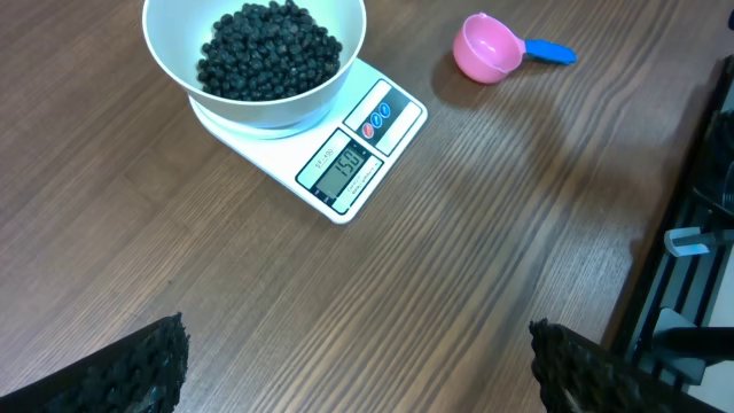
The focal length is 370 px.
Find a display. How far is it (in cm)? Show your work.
Position in the image: (348, 164)
Opposite edges: (325, 191), (357, 152)
Size in the image = √((357 − 325)² + (191 − 152)²) = 50 px
Real size ≈ 4.8 cm
Depth = focal length × real size ÷ size in the image = 370 × 4.8 ÷ 50 = 35.5 cm
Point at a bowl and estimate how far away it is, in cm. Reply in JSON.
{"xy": [179, 21], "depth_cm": 30.7}
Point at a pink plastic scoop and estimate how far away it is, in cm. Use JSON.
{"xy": [490, 49], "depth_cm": 40.4}
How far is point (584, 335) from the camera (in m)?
0.338
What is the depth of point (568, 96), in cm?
42.0
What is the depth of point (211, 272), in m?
0.317
